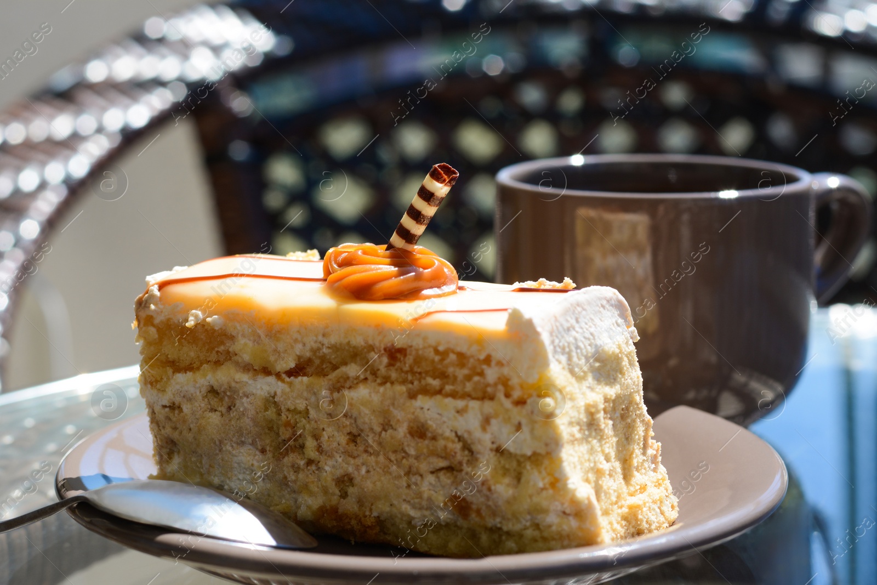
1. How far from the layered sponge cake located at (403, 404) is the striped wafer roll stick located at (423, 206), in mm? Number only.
42
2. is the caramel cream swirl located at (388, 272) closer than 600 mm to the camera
Yes
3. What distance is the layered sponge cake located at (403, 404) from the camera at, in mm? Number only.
276
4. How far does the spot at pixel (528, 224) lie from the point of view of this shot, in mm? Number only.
336
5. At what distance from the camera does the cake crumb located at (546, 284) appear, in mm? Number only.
292
